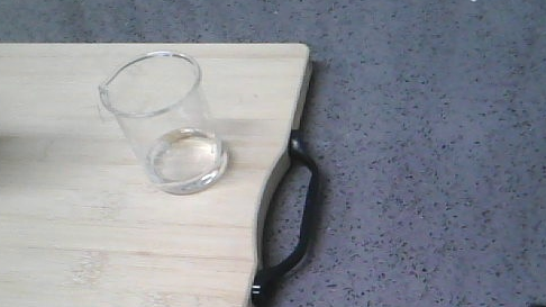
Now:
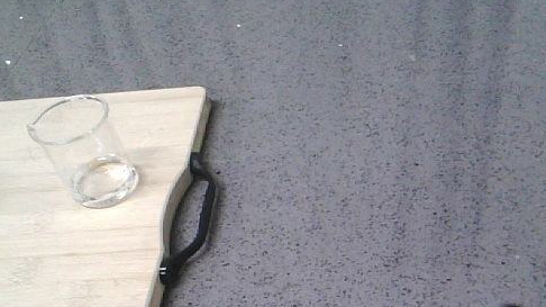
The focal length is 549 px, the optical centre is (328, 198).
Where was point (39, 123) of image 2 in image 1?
[114, 83]
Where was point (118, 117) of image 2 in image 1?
[203, 75]
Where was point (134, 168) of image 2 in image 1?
[222, 145]
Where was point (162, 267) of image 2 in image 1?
[255, 284]
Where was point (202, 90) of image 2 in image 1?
[305, 49]
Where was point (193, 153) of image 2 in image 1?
[293, 131]
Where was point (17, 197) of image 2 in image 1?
[82, 168]
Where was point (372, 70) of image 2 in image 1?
[516, 36]
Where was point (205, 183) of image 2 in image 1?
[305, 171]
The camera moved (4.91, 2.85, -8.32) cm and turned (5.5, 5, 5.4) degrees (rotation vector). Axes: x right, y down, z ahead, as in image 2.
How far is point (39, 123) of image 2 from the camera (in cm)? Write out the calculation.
Same point in image 1: (114, 83)
Lens distortion: small
Without the rotation = (114, 83) rotated by (-5.5, -5, -5.4) degrees = (52, 157)
Disparity in y = 157 - 123 = 34 px
Pixels from centre = 157 - 198 = -41 px
Depth = (focal length × move down - pixels from centre × move ahead) / disparity = (549 × 2.85 - (-41) × (-8.32)) / 34 = (1564.65 - 341.12) / 34 = 1223.53 / 34 = 36.0 cm
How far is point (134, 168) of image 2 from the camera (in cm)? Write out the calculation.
Same point in image 1: (222, 145)
Lens distortion: small
Without the rotation = (222, 145) rotated by (-5.5, -5, -5.4) degrees = (170, 210)
Disparity in y = 210 - 168 = 42 px
Pixels from centre = 210 - 198 = 12 px
Depth = (focal length × move down - pixels from centre × move ahead) / disparity = (549 × 2.85 - 12 × (-8.32)) / 42 = (1564.65 - (-99.84)) / 42 = 1664.49 / 42 = 39.6 cm
